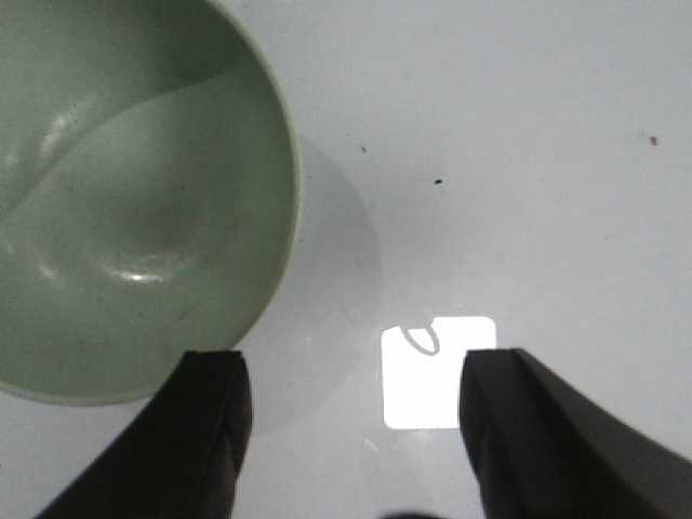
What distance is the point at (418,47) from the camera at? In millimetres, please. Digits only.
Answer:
223
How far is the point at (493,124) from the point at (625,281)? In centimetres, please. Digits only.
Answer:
8.7
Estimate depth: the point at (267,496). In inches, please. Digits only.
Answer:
9.1
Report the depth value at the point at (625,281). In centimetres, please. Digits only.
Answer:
22.8
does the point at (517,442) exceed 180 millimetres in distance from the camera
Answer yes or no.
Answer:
no
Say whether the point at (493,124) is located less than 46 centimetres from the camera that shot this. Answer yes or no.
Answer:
yes
